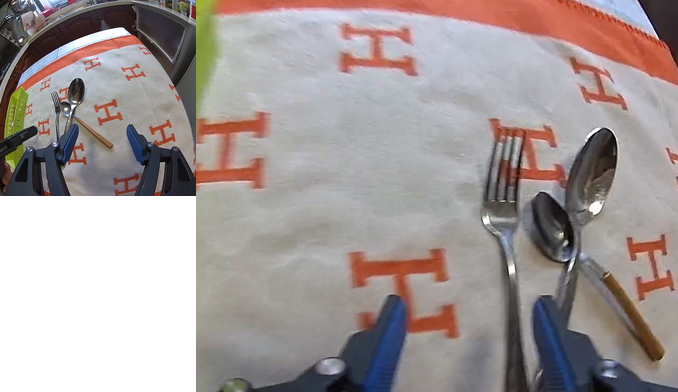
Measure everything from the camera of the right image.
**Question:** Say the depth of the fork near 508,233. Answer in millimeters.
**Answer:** 178

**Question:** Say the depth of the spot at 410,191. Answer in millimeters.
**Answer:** 173

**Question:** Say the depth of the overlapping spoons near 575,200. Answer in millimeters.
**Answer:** 184

